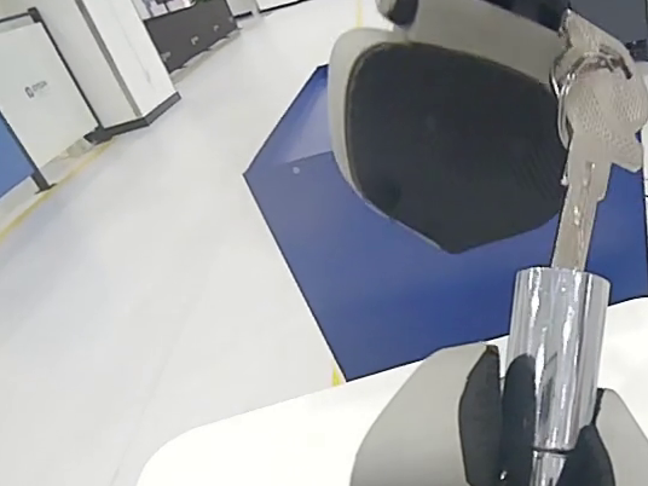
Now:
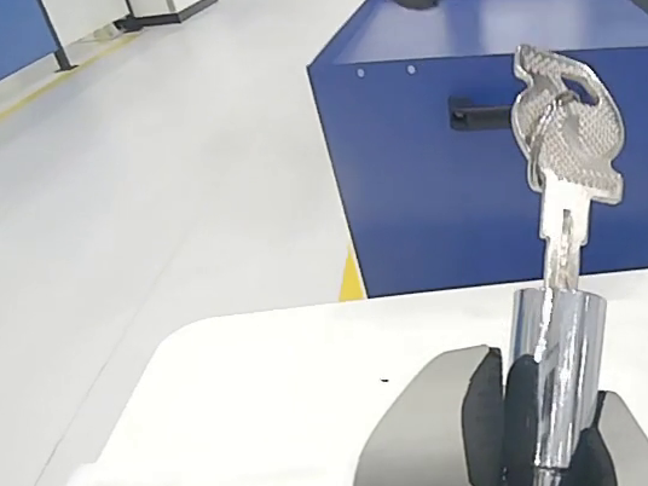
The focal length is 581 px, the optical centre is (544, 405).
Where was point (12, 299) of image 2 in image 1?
[20, 423]
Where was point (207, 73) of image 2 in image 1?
[179, 170]
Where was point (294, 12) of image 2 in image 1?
[254, 97]
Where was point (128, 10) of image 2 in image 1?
[96, 122]
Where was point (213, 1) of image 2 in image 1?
[176, 100]
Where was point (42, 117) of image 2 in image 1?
[29, 240]
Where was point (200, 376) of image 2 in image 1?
out of view
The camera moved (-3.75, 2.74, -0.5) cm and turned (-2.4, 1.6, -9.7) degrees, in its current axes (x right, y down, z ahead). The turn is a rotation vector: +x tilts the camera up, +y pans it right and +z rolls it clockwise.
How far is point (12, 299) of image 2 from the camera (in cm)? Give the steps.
Match in image 1: (20, 423)
Lens distortion: too large to triangulate
Depth by eye ≈ 177.0 cm
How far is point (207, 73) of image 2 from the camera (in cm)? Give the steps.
Match in image 1: (179, 170)
Lens distortion: too large to triangulate
Depth by eye ≈ 360.8 cm
